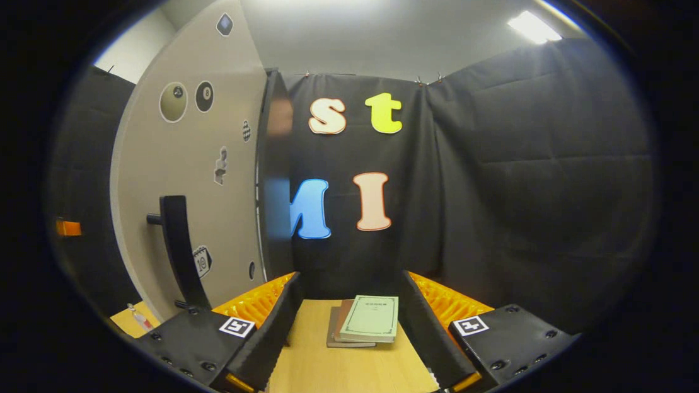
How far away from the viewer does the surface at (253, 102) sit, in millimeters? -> Approx. 331 mm.
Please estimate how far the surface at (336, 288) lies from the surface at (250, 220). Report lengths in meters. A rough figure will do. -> Approx. 0.75 m.
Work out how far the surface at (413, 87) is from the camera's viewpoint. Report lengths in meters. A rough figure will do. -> Approx. 1.04 m.
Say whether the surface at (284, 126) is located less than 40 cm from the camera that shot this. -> No.
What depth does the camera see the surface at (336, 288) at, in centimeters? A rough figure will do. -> Approx. 93 cm.
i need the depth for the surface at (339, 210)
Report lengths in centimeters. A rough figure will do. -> Approx. 95 cm.
